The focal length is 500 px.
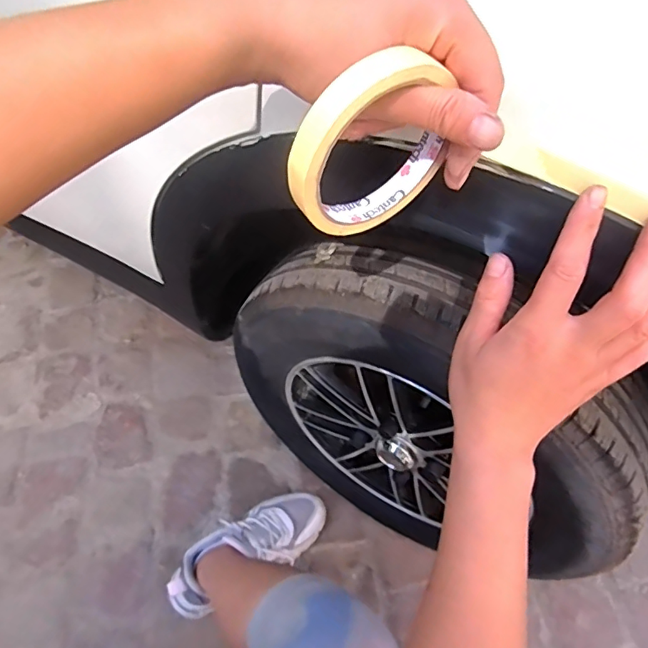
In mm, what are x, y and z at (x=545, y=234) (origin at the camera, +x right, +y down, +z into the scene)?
(137, -55, 308)

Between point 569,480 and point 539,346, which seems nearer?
point 539,346

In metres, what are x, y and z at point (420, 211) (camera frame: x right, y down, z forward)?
(0.065, -0.077, 0.339)

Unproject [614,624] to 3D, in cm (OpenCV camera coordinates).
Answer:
(47.9, 49.5, 82.2)

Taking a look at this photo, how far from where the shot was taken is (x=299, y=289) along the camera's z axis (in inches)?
21.75

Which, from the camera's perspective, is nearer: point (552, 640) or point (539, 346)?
point (539, 346)

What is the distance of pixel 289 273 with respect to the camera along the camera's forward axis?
0.580 m

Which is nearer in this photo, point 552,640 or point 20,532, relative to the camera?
point 552,640

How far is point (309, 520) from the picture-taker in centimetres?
85.5

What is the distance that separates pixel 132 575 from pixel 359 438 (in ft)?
1.560

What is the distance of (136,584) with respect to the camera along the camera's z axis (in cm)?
83.1

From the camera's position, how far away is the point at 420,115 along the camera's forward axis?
22.7 cm

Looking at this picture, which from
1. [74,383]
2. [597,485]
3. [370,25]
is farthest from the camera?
[74,383]

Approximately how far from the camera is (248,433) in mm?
1021

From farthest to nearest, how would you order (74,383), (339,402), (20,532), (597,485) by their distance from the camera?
(74,383) > (20,532) > (339,402) > (597,485)

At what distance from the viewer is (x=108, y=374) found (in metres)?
1.098

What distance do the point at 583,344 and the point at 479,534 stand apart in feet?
0.428

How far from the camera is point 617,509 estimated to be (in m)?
0.488

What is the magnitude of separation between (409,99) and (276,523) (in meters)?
0.751

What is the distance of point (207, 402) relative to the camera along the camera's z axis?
1069 mm

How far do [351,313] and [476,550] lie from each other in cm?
25.8

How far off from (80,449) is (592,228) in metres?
0.999

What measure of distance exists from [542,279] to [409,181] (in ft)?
0.316
